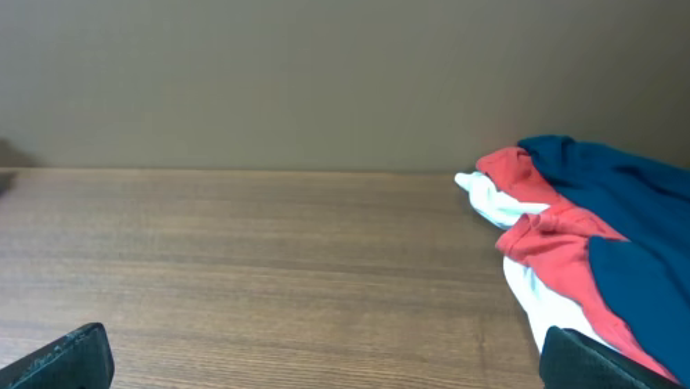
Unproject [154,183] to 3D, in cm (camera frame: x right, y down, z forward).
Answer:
(-26.7, -1.6, 62.2)

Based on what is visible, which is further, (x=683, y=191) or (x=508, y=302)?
(x=683, y=191)

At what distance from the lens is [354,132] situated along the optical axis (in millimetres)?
609

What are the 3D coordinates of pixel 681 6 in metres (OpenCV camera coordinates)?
(0.374, -0.209, 0.496)

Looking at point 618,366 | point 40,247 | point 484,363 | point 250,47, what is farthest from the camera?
point 250,47

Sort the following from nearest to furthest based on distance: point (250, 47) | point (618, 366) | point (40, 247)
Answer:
point (618, 366)
point (40, 247)
point (250, 47)

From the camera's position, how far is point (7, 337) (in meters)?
0.361

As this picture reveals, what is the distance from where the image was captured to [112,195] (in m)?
0.589

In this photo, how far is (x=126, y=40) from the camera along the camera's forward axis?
0.578 metres

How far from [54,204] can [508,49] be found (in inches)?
23.82

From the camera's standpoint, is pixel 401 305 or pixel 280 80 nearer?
pixel 401 305

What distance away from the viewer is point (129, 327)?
0.370 metres

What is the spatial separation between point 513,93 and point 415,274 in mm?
285

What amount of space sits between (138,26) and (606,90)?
1.949 ft

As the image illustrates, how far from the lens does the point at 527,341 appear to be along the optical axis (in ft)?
1.138

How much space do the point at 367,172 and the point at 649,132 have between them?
1.193 feet

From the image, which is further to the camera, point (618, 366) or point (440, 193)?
point (440, 193)

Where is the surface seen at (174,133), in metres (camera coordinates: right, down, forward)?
(-0.245, -0.088, 0.638)

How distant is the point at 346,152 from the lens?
62.5cm

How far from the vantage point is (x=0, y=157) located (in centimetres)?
69.2

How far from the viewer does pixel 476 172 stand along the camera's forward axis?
607 millimetres

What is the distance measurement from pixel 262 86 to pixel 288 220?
19.2 centimetres

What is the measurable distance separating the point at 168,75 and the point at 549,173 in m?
0.504
